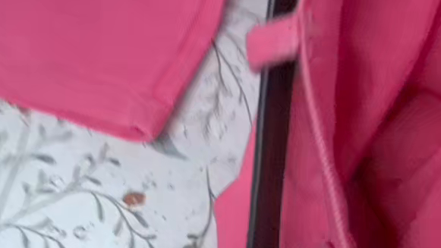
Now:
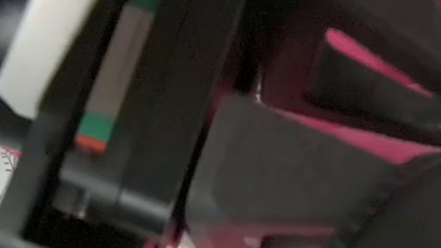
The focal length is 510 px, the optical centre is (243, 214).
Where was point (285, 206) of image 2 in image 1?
moved
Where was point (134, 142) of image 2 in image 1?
moved
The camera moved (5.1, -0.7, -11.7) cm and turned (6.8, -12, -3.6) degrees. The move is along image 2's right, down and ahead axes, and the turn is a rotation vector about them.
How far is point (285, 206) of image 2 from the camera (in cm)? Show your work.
Match in image 1: it moved, so can't triangulate
Depth ≈ 8.9 cm
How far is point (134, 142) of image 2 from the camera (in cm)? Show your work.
Match in image 1: it moved, so can't triangulate
Depth ≈ 9.0 cm
